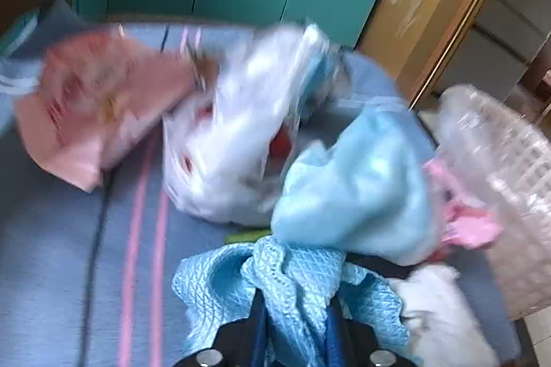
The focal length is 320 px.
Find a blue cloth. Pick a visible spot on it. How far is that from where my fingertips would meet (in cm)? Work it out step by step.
Where the fingertips would meet: pixel (293, 302), depth ≈ 13.1 cm
Blue cloth: pixel (296, 279), depth ≈ 11.3 cm
Forward = object depth − fingertip depth = 11.3 − 13.1 = -1.8 cm
Right of the fingertips ≈ 0.1 cm
Down from the fingertips ≈ -1.3 cm
Distance = √(forward² + right² + down²) = √((-1.8)² + 0.1² + (-1.3)²) = 2.2 cm
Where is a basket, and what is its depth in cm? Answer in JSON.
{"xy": [549, 255], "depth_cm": 18.5}
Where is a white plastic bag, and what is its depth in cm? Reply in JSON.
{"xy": [448, 340], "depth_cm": 11.6}
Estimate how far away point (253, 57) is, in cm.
12.2
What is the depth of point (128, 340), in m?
0.12
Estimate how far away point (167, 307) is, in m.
0.14
